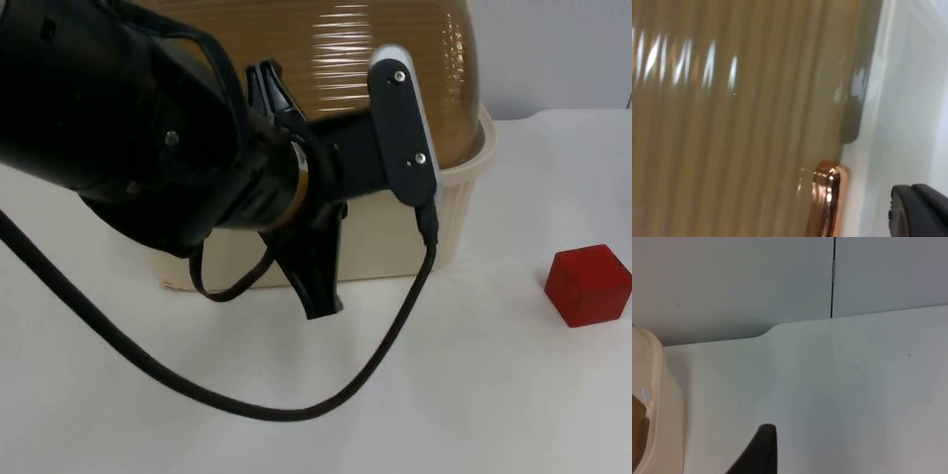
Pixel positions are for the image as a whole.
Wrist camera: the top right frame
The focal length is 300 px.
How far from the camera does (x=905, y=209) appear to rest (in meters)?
0.098

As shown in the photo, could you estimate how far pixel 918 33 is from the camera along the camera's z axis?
25.0cm

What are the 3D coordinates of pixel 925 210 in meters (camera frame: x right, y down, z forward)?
(0.042, 0.027, 0.095)

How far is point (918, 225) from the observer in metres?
0.086

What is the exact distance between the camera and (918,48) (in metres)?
0.248

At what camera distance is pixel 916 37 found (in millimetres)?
248

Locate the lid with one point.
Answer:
(731, 124)

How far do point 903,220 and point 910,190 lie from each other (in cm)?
1.5

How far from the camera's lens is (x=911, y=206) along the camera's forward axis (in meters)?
0.097

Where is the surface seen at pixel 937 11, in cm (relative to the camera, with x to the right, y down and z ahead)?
(11.9, -9.2, 25.0)

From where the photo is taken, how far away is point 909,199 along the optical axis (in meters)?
0.103

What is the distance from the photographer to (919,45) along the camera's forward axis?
0.248 m
